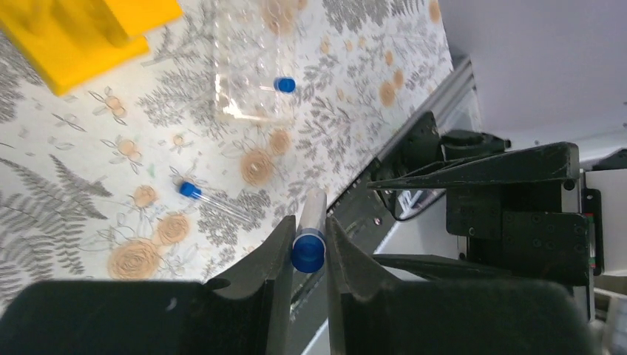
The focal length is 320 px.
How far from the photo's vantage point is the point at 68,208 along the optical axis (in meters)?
0.240

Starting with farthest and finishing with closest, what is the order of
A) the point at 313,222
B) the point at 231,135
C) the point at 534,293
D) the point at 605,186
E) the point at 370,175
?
the point at 370,175
the point at 231,135
the point at 605,186
the point at 313,222
the point at 534,293

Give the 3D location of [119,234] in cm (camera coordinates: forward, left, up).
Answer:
(26.4, 16.4, -4.5)

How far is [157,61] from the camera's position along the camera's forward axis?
0.900 ft

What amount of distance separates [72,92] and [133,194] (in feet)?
0.294

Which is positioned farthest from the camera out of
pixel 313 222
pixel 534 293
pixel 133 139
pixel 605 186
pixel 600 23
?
pixel 600 23

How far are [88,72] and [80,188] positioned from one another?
0.088 metres

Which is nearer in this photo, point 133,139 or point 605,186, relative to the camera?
point 605,186

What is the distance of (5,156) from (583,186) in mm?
374

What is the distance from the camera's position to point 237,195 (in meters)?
0.336

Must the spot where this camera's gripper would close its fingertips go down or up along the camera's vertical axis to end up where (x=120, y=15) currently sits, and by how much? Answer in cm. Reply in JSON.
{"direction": "up", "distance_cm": 11.1}

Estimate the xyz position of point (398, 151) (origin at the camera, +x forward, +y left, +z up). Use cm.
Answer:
(51.4, -13.4, 4.7)

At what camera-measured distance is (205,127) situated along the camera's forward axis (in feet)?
1.009

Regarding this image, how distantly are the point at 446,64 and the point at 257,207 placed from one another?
0.493 m

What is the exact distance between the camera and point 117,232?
0.263 meters

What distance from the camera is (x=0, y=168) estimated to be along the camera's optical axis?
8.41 inches

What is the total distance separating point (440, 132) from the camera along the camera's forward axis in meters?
0.617

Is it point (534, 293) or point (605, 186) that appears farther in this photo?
point (605, 186)

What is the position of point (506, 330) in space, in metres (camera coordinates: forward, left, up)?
(0.031, -0.019, -0.015)

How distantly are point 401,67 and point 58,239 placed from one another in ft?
1.625

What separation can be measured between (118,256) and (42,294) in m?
0.274

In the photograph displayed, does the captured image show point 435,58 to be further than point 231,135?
Yes

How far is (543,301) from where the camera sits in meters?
0.033

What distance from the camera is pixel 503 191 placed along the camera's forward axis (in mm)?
221

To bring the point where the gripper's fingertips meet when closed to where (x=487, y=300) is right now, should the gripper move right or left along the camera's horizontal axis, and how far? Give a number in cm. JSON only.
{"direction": "right", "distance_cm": 2.0}

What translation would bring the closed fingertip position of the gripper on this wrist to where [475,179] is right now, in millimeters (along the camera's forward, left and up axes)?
(54, -105, 20)

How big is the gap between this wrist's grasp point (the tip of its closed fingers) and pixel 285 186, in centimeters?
23.1
